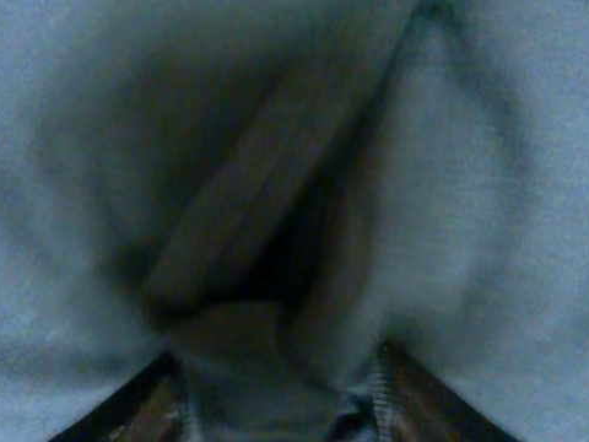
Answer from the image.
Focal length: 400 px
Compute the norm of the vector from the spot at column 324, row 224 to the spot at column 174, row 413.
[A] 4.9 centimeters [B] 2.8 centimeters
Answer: [A]
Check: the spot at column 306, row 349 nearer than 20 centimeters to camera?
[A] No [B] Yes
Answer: [B]
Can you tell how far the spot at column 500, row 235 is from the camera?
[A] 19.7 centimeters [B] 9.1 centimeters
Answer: [B]
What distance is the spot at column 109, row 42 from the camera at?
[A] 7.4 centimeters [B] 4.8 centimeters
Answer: [A]
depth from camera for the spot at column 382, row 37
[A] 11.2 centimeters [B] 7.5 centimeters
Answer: [B]
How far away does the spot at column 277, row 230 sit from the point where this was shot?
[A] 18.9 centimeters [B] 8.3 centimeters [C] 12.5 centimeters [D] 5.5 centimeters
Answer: [B]
